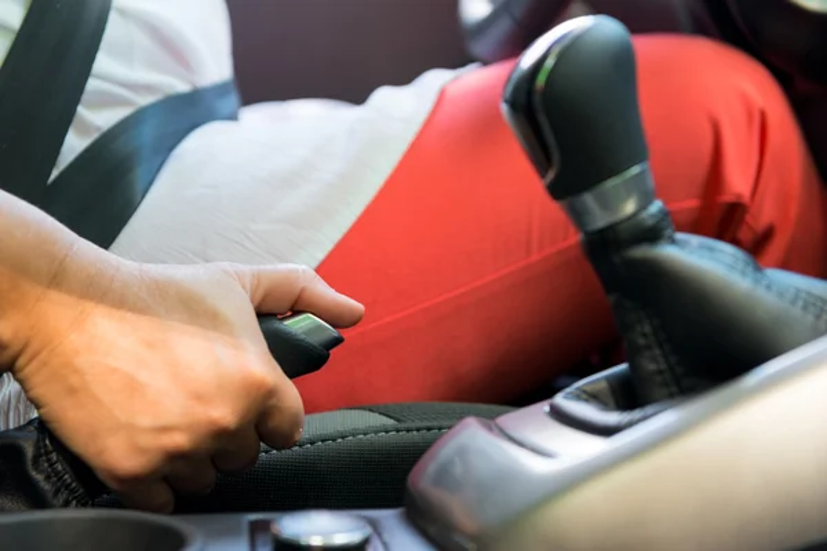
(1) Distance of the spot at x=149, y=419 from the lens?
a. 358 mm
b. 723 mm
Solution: b
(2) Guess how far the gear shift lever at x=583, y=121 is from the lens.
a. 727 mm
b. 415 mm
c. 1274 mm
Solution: a
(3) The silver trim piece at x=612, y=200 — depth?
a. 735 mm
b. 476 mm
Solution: a
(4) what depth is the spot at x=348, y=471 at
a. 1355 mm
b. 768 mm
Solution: b
